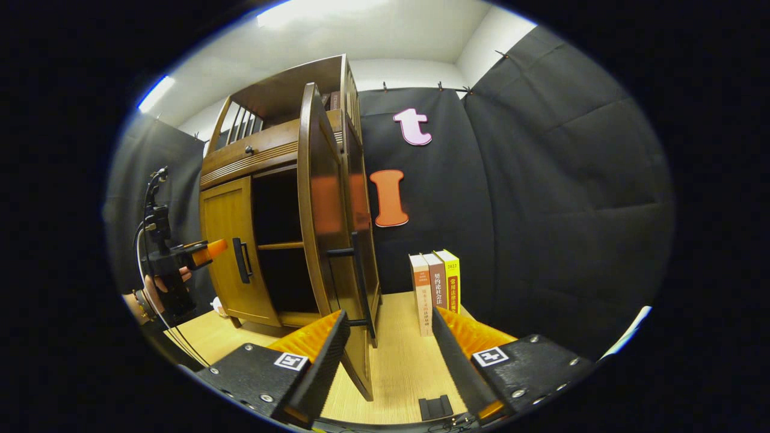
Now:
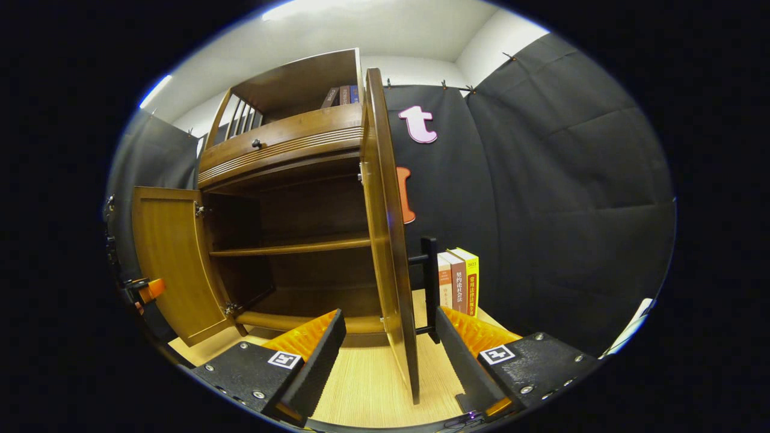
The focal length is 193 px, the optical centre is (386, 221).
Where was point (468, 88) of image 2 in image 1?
[465, 89]
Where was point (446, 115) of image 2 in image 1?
[442, 117]
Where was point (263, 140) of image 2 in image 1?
[257, 146]
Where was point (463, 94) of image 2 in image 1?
[460, 95]
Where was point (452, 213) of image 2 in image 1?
[446, 215]
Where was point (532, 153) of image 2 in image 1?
[528, 152]
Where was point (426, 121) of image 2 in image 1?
[420, 123]
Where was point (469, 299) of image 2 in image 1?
[450, 302]
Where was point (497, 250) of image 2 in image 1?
[493, 253]
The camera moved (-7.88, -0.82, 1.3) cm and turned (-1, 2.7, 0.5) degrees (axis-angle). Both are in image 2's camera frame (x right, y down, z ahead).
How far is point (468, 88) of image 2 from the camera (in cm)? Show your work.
In image 1: (465, 89)
Lens distortion: too large to triangulate
Depth ~ 95.7 cm
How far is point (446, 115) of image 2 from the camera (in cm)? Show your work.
In image 1: (442, 117)
Lens distortion: too large to triangulate
Depth ~ 96.5 cm
